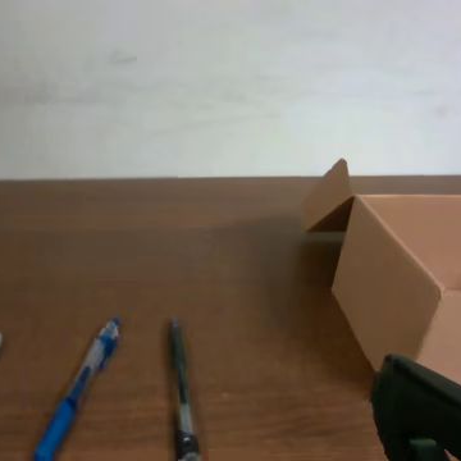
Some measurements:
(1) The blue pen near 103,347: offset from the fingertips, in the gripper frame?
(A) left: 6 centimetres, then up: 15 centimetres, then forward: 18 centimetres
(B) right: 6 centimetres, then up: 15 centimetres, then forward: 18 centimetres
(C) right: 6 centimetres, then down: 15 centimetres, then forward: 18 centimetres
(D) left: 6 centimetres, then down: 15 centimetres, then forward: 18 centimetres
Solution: D
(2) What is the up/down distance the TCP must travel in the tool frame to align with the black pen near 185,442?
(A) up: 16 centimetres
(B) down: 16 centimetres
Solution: B
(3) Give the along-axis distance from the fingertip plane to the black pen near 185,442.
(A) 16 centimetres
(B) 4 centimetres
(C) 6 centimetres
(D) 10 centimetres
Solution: D
